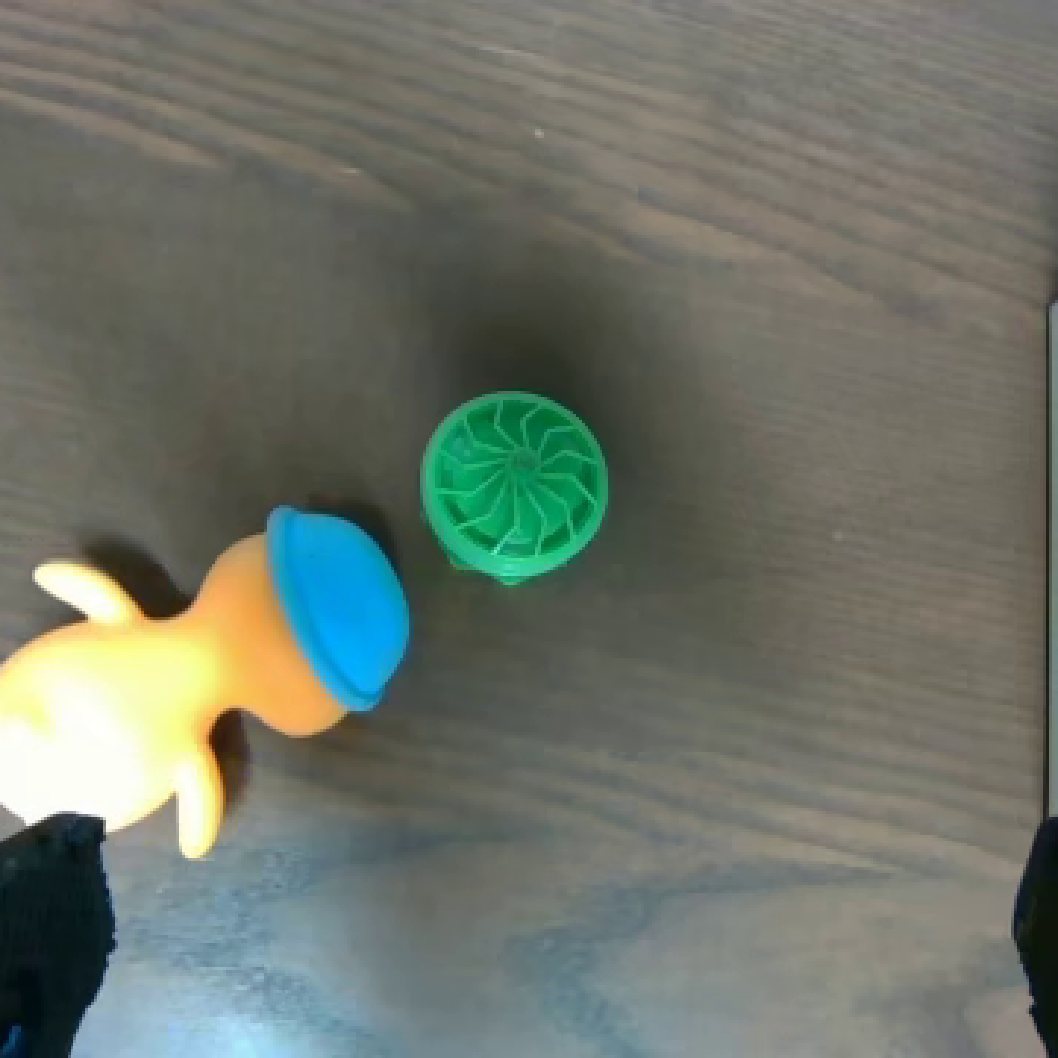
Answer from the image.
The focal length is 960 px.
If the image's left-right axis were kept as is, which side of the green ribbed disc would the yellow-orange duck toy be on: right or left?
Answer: left
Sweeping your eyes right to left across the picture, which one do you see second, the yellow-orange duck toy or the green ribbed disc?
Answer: the yellow-orange duck toy
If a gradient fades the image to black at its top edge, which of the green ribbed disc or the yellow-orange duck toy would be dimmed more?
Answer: the green ribbed disc
